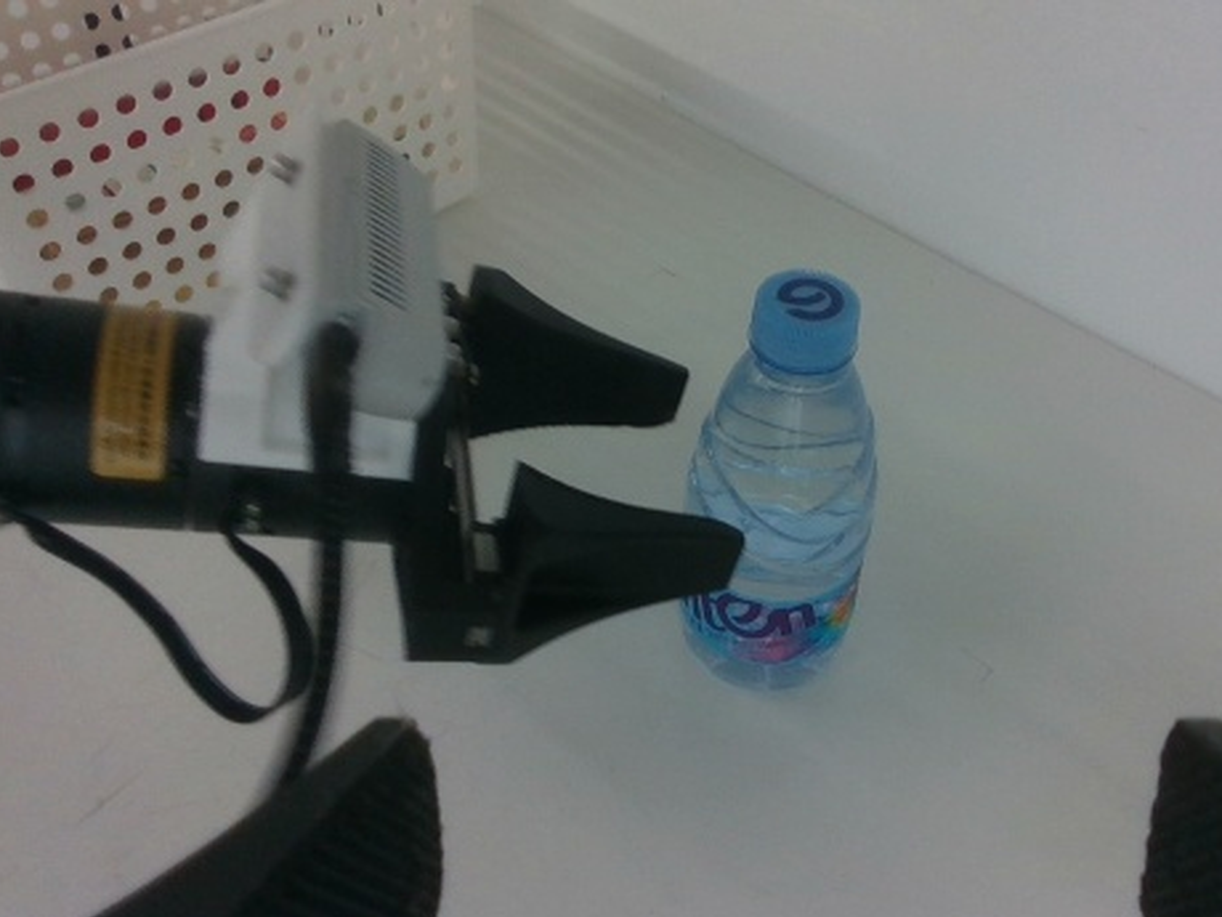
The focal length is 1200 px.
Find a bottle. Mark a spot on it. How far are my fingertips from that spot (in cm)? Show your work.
Where the fingertips would meet: pixel (805, 796), depth ≈ 11.9 cm
Bottle: pixel (787, 506), depth ≈ 36.2 cm
Forward = object depth − fingertip depth = 36.2 − 11.9 = 24.3 cm
Right of the fingertips ≈ 0.8 cm
Down from the fingertips ≈ -2.2 cm
Straight-line distance = √(forward² + right² + down²) = √(24.3² + 0.8² + (-2.2)²) = 24.4 cm
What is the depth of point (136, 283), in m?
0.513
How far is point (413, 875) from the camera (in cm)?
10.9
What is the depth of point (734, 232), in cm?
64.6
